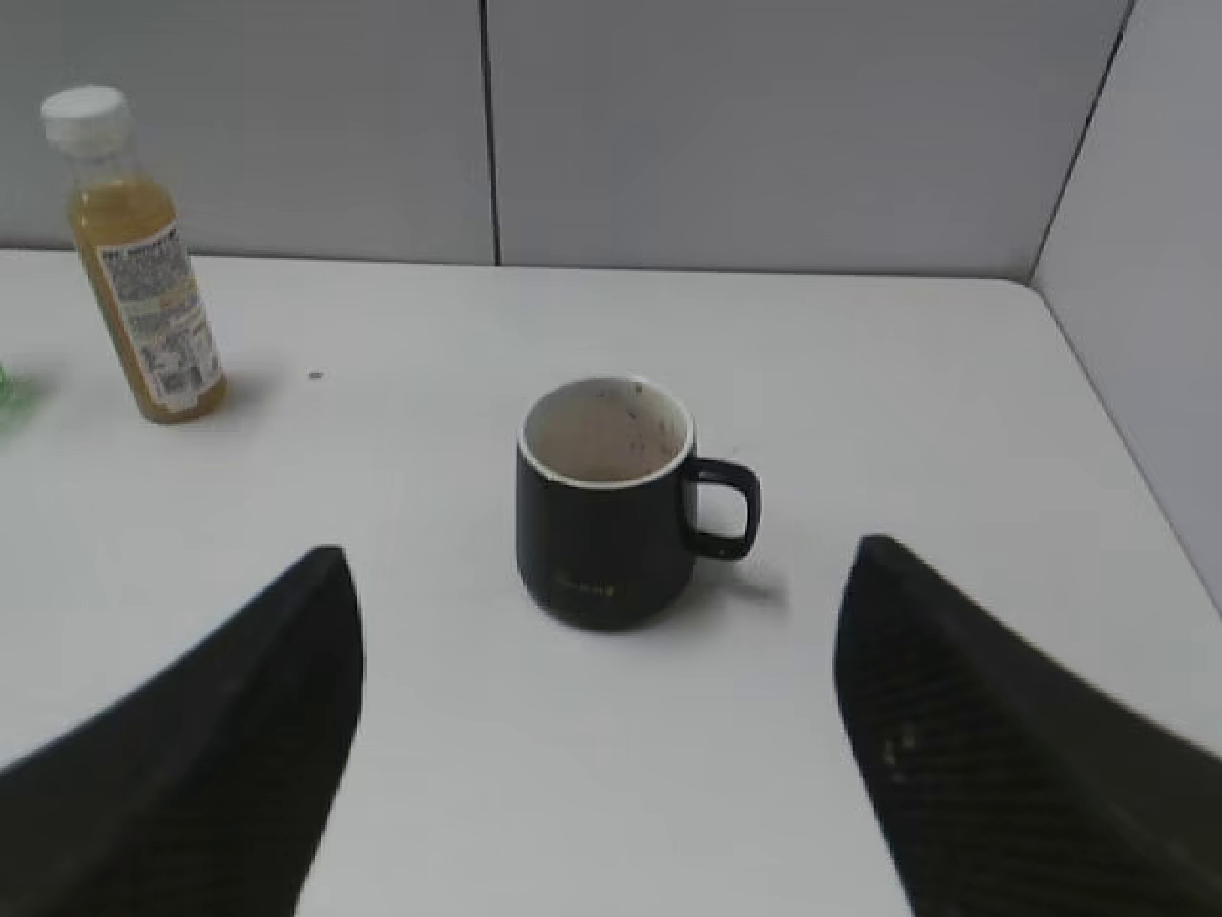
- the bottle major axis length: 186 mm
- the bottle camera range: 484 mm
